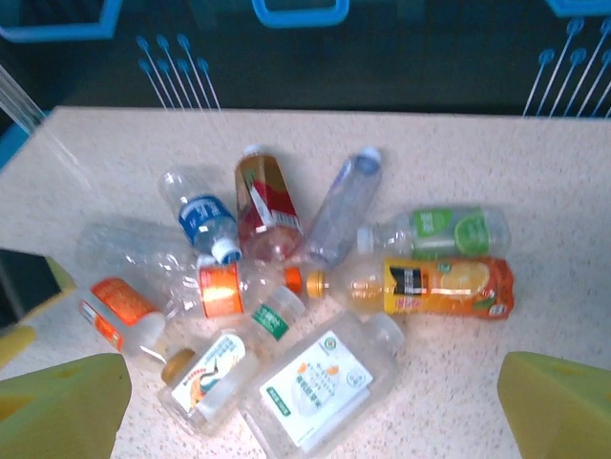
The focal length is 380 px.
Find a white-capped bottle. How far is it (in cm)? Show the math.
Position in the image: (208, 225)
Endpoints: (183, 231), (220, 201)
Size in the image = sqrt((220 - 183)^2 + (231 - 201)^2) = 48 px
Physical size ≈ 5.8 cm
Distance from the camera = focal length * physical size / size in the image = 380 * 5.8 / 48 = 45.9 cm
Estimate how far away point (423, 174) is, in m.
0.52
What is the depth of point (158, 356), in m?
0.40
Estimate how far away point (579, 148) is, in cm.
50.3
